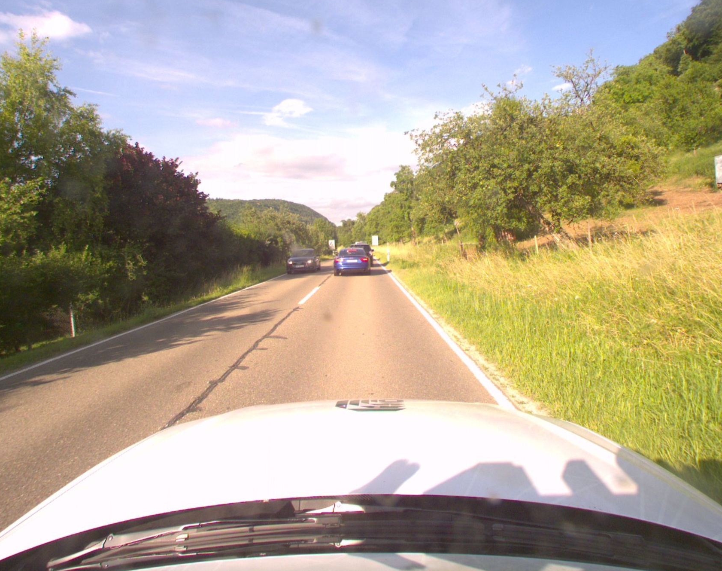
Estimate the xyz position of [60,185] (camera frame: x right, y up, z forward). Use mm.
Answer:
(-10668, 3525, 14562)

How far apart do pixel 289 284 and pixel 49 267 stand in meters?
8.84

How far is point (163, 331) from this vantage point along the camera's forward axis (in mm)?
8102

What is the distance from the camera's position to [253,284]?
18.2 metres

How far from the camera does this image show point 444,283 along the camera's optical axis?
43.0 ft

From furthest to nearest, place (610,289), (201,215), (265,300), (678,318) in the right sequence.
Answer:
(201,215) > (265,300) > (610,289) > (678,318)

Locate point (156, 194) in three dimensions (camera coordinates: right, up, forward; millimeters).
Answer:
(-9331, 4118, 18690)

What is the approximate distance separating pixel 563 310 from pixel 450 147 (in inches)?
356

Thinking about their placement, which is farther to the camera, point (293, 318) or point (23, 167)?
point (23, 167)

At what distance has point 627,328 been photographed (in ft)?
18.2

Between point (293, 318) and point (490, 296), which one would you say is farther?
point (490, 296)

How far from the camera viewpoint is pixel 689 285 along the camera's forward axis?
5.43 metres

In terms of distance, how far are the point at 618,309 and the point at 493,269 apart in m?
6.44

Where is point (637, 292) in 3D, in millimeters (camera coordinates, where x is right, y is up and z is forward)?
(3827, -85, 5782)

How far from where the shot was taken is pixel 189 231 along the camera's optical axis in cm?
2132

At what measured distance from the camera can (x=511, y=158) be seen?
41.7 feet

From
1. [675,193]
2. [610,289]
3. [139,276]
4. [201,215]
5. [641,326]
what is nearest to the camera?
[641,326]

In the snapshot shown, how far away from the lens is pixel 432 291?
11762mm

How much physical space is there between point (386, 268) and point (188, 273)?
38.0 ft

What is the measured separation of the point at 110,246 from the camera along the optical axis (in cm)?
1739

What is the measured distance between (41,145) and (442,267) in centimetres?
1457

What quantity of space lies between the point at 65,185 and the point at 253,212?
29858 mm
